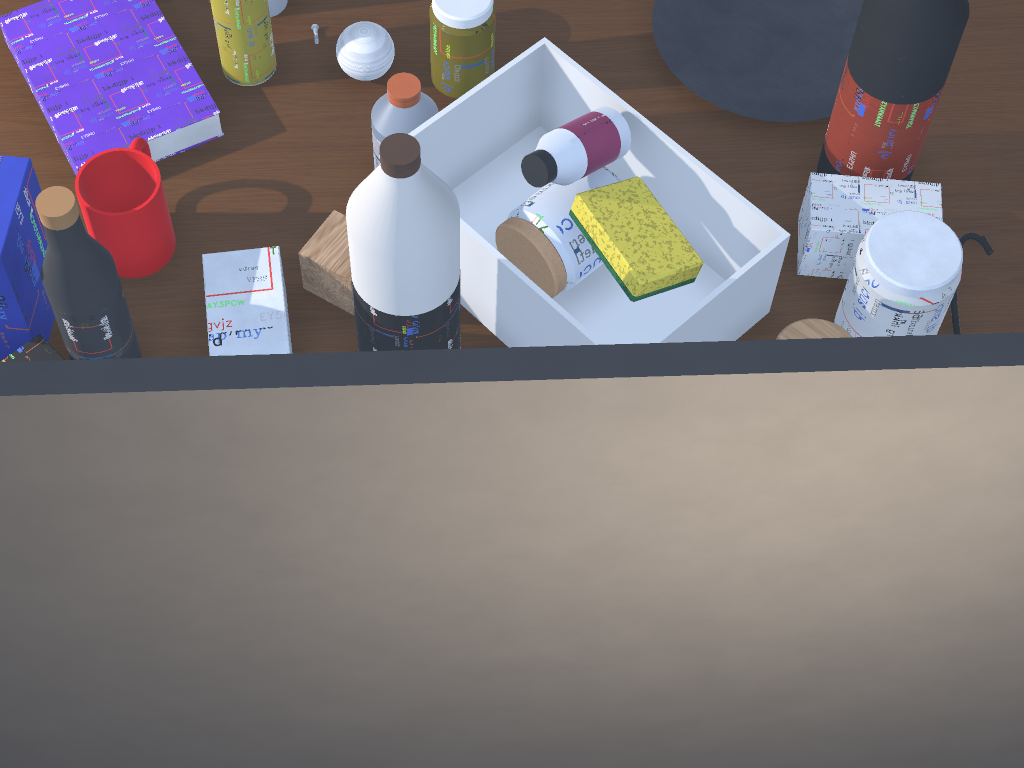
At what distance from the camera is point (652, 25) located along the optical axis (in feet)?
5.702

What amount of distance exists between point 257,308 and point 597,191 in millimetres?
308

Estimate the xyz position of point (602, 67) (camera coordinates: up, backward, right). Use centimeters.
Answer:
(31.4, -173.0, 9.0)

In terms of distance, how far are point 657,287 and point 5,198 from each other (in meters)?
0.544

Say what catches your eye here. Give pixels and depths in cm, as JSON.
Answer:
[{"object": "bottle", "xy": [404, 254], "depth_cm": 132.0}, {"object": "mug", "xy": [122, 190], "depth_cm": 158.9}]

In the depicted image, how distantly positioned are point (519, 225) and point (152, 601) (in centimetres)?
56.3

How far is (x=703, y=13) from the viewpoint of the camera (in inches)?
69.44

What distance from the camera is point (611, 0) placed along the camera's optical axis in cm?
177.6

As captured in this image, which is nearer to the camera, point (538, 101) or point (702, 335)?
point (702, 335)

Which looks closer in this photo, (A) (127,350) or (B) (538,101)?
(A) (127,350)

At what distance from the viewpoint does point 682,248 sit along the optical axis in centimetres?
148.8

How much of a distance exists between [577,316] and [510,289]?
113mm

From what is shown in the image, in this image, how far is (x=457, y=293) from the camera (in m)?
1.416

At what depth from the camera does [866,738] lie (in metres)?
1.382

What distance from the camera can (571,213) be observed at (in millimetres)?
1512

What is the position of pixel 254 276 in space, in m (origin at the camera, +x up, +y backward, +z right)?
(0.093, -1.508, -0.222)

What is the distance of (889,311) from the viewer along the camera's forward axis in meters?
1.471
